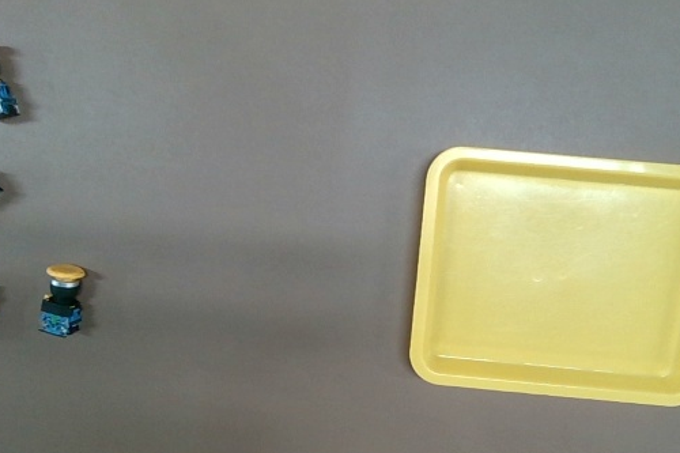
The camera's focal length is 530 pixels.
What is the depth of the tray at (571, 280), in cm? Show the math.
True size ~ 26.1 cm
Opposite edges: (565, 395), (587, 158)
Size in the image = sqrt((587 - 565)**2 + (395 - 158)**2) = 238 px
Distance = focal length * true size / size in the image = 530 * 26.1 / 238 = 58.1 cm
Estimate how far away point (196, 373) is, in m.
0.637
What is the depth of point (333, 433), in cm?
64.2
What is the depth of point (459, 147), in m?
0.551
